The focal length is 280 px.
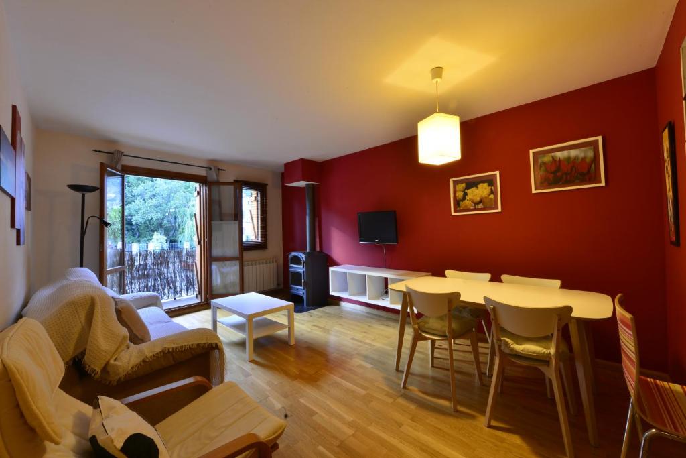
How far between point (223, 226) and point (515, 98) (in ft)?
14.6

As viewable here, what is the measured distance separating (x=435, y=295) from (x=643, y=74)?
2.51m

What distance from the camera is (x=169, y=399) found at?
5.03 feet

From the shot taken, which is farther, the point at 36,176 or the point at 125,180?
the point at 125,180

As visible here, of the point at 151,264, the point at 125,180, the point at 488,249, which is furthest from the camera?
the point at 151,264

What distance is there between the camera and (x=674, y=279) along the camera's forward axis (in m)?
1.99

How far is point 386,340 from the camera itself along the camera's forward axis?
3195mm

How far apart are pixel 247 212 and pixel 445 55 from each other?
4289 millimetres

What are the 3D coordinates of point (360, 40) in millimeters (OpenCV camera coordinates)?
(113, -1241, 1872)

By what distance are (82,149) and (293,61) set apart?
334 cm

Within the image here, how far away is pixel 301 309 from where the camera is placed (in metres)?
4.52

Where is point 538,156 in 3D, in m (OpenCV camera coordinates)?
(1.96, -0.72, 2.84)

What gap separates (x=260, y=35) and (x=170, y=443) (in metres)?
2.29

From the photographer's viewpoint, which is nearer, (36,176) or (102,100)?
(102,100)

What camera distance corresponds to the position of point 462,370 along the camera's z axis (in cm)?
253

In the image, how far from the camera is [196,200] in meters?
4.89

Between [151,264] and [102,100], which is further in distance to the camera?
[151,264]

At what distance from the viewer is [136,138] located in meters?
3.70

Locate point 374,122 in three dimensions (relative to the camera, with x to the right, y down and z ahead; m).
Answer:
(0.36, -1.25, 3.32)

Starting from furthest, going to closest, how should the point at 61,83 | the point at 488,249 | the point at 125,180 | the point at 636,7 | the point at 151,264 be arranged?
the point at 151,264 > the point at 125,180 > the point at 488,249 > the point at 61,83 > the point at 636,7

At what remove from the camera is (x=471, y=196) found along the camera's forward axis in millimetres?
3311

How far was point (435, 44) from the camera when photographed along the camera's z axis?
1.93 m

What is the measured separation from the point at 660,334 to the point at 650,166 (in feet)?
4.46
